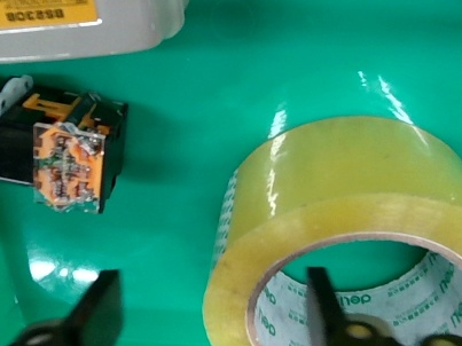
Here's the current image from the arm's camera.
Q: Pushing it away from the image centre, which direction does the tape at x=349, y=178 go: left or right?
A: right
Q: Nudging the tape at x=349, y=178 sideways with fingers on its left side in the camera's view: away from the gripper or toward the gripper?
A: away from the gripper
